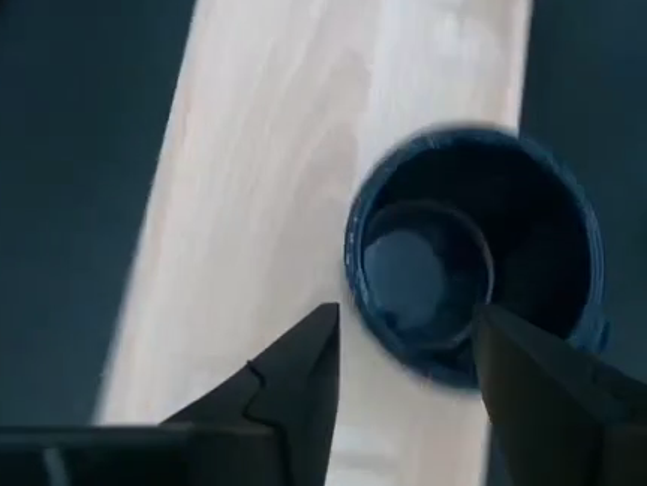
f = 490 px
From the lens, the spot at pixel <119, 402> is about 25.3 cm away.
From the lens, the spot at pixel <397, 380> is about 26.2 cm away.
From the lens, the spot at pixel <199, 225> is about 26.7 cm away.
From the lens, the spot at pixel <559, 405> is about 6.5 cm away.
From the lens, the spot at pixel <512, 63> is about 29.7 cm away.
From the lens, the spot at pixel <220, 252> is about 26.6 cm away.
